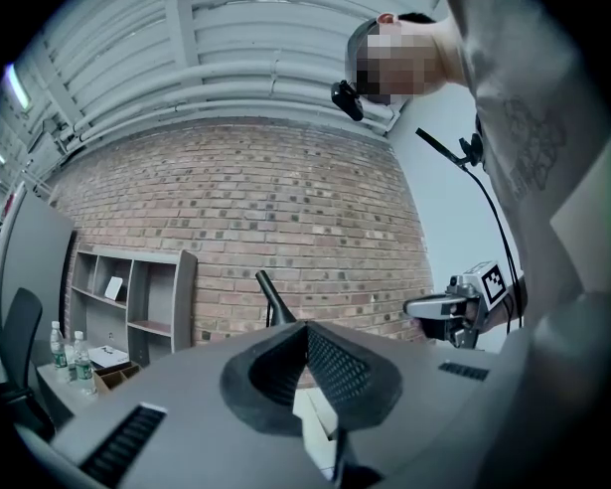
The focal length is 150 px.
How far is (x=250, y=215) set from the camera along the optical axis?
711mm

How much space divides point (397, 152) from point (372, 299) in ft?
4.375

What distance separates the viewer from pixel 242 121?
945 mm

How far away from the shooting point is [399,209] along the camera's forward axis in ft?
3.058

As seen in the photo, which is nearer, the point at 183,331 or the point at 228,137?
the point at 183,331

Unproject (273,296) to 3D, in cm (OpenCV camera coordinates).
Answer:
(-11.2, 18.4, 50.5)

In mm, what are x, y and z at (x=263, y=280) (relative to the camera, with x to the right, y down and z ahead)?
(-156, 136, 542)

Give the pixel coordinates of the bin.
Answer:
(318, 418)

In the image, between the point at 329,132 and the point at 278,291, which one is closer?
the point at 278,291

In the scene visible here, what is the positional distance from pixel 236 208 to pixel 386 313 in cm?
94.2

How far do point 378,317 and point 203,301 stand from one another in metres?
0.823

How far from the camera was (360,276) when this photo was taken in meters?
0.718

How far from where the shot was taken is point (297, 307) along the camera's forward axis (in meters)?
0.618

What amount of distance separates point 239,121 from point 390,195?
1.284 m

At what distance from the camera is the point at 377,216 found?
863 mm

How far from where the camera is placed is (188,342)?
1.493 feet

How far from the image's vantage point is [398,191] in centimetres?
99.4

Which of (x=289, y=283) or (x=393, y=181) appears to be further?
(x=393, y=181)
